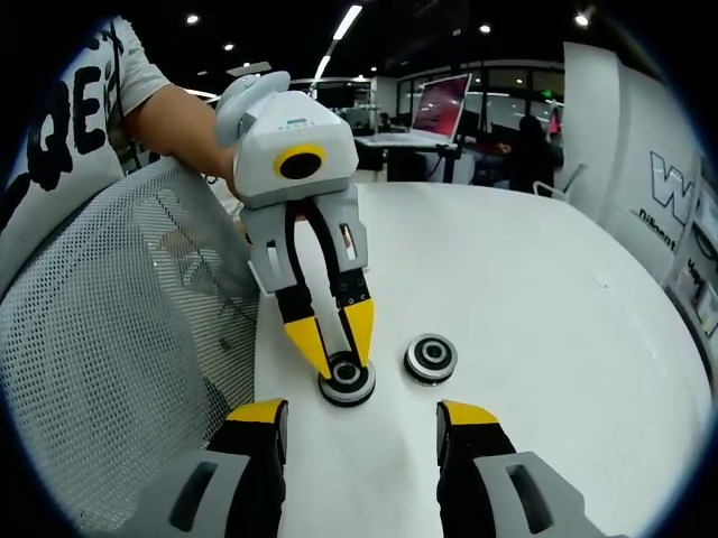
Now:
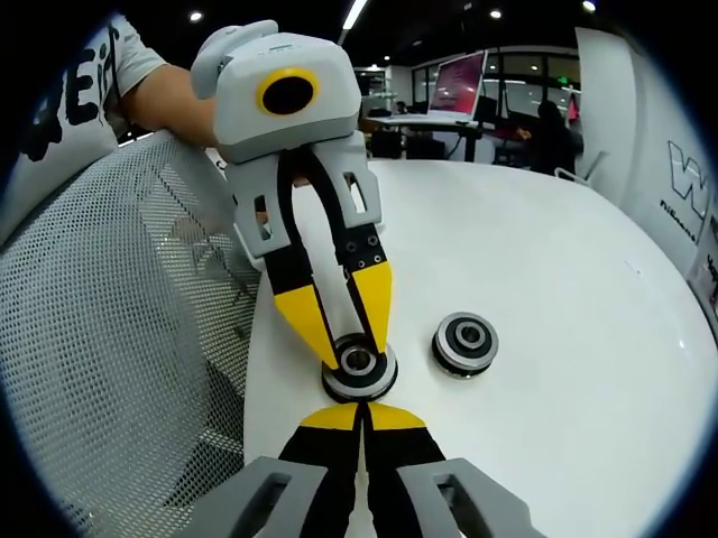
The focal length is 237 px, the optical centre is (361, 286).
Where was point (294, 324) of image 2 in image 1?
[299, 346]
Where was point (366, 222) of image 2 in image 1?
[356, 267]
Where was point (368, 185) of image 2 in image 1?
[358, 235]
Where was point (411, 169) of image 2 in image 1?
[392, 193]
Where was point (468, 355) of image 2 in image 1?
[432, 368]
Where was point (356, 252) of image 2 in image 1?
[347, 291]
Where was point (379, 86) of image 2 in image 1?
[364, 97]
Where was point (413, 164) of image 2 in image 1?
[395, 187]
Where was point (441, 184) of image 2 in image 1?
[419, 209]
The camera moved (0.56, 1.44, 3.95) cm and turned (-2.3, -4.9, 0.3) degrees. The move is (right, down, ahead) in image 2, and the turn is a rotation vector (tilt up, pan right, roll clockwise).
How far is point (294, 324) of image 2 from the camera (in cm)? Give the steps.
Same point in image 1: (299, 346)
Lens distortion: small
With the camera's turn undone = (299, 346) rotated by (2.3, 4.9, -0.3) degrees = (321, 335)
Disparity in x = 321 - 294 = 27 px
Pixels from centre = 321 - 361 = -40 px
Depth = (focal length * move right - pixels from centre * move ahead) / disparity = (237 * 0.56 - (-40) * 3.95) / 27 = (132.72 - (-158)) / 27 = 290.72 / 27 = 10.8 cm
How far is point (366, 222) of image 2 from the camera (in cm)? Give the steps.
Same point in image 1: (356, 267)
Lens distortion: small
With the camera's turn undone = (356, 267) rotated by (2.3, 4.9, -0.3) degrees = (376, 257)
Disparity in y = 257 - 222 = 35 px
Pixels from centre = 257 - 286 = -29 px
Depth = (focal length * move down - pixels from centre * move ahead) / disparity = (237 * 1.44 - (-29) * 3.95) / 35 = (341.28 - (-114.55)) / 35 = 455.83 / 35 = 13.0 cm
